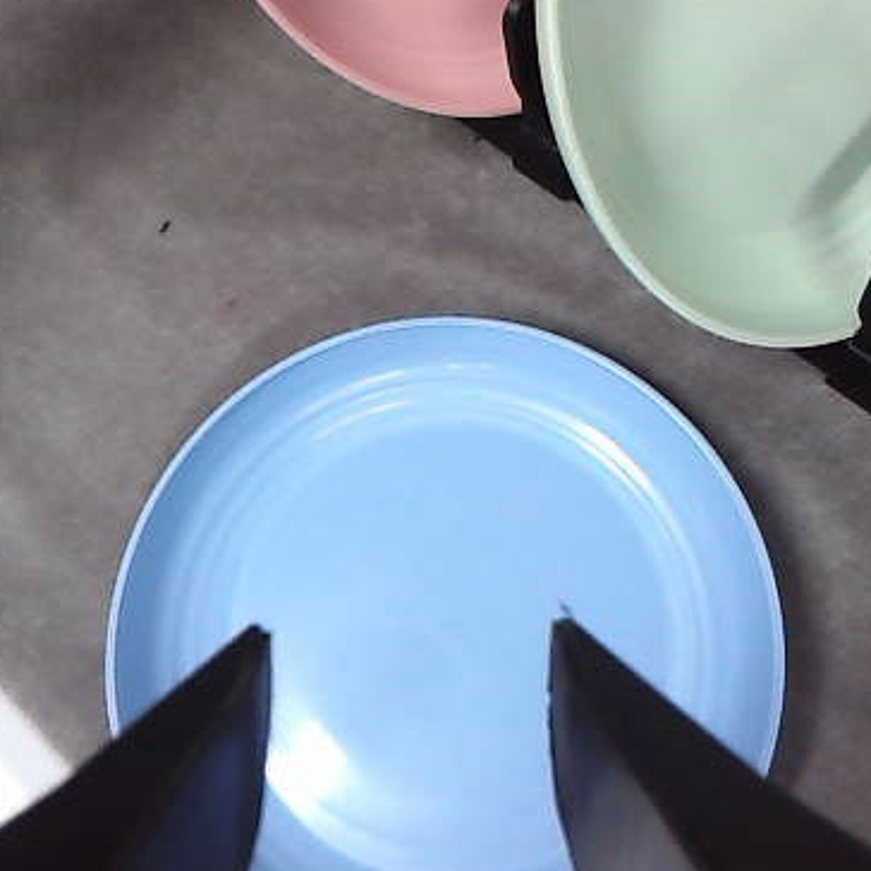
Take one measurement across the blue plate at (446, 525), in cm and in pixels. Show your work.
Actual size ≈ 20.2 cm
Edges: (106, 647), (783, 647)
Size in the image = 783 − 106 = 677 px
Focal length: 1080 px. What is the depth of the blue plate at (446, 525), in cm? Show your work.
Depth = focal length × actual size / size in the image = 1080 × 20.2 / 677 = 32.2 cm
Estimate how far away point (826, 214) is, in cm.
34.0
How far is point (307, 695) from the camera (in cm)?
33.8
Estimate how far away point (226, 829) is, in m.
0.10
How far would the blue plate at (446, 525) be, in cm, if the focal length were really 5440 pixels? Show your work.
Depth = focal length × actual size / size in the image = 5440 × 20.2 / 677 = 162.3 cm
